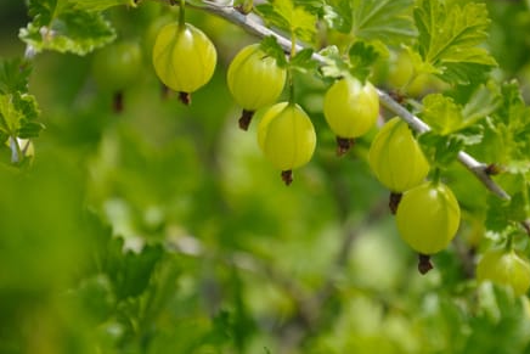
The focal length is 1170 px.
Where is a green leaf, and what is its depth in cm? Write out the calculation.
Pixel: (63, 23)
Edge pixels: (29, 12), (112, 39)
Size in the image = sqrt((112 - 29)^2 + (39 - 12)^2) = 87 px
Real size ≈ 2.4 cm
Distance from the camera = focal length * real size / size in the image = 1170 * 2.4 / 87 = 32.3 cm
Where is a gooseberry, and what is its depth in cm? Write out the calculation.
Pixel: (398, 157)
Edge pixels: (388, 121), (405, 190)
Size in the image = sqrt((405 - 388)^2 + (190 - 121)^2) = 71 px
Real size ≈ 1.8 cm
Distance from the camera = focal length * real size / size in the image = 1170 * 1.8 / 71 = 29.7 cm
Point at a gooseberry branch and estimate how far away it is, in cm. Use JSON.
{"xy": [319, 57], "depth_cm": 28.6}
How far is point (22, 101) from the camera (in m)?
0.287
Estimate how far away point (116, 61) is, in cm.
37.9
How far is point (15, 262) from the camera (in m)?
0.210
